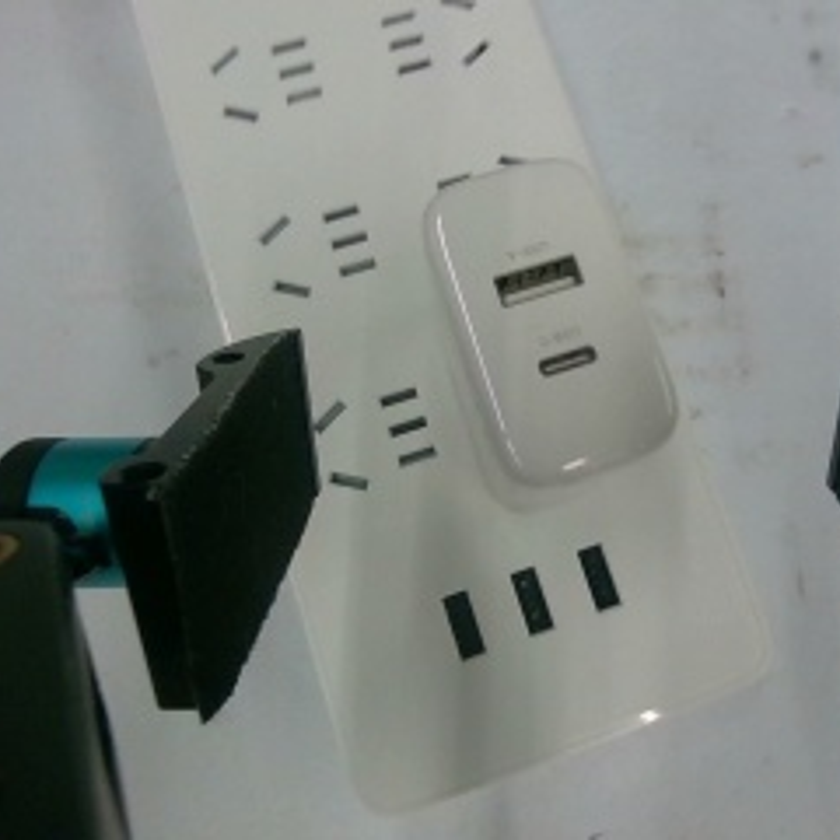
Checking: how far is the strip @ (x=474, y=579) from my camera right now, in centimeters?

Somewhere near 14.9 centimeters.

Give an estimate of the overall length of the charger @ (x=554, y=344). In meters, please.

It's about 0.047 meters long.

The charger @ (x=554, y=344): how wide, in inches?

It measures about 1.0 inches.

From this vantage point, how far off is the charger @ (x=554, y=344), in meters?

0.109 meters, roughly.

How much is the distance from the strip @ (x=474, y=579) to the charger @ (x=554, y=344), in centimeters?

Close to 5.9 centimeters.

